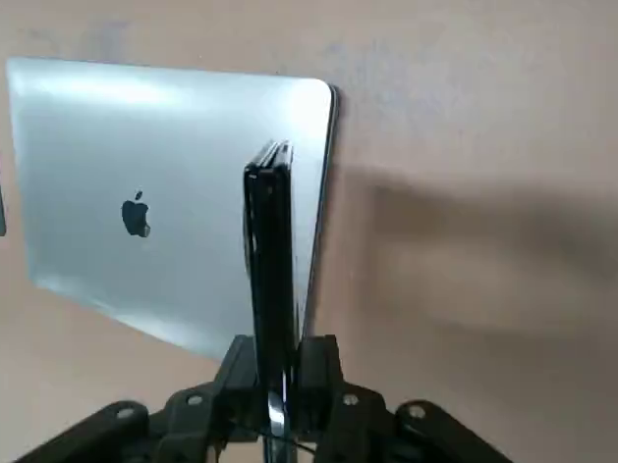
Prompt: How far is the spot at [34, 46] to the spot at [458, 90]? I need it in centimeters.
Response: 34.0 centimeters

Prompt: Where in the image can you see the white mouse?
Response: not in this picture

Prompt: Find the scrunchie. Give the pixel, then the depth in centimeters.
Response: no scrunchie visible

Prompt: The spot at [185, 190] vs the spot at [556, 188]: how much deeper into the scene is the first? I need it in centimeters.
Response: 8.2 centimeters

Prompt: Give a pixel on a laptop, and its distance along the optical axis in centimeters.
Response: [141, 183], 28.8 centimeters

